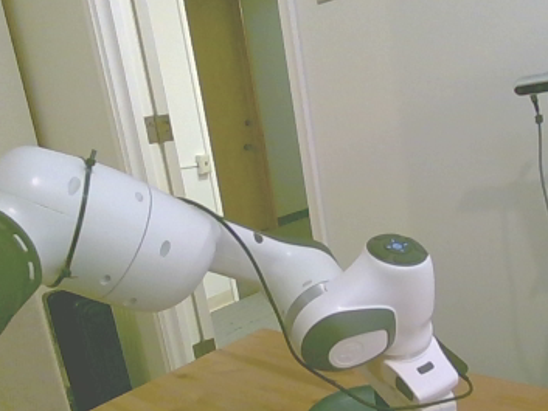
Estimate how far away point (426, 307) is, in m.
0.689
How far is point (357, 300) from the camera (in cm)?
64.8
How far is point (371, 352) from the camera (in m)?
0.665
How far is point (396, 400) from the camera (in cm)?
78.6
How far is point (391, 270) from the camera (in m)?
0.648
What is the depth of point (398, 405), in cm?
78.7
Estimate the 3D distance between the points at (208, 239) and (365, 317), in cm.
19.6
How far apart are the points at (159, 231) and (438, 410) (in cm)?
39.9
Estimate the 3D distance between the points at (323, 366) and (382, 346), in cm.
6.8
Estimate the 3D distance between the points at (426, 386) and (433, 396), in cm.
1.4
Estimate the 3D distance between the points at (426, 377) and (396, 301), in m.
0.112
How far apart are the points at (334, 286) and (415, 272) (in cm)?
8.8
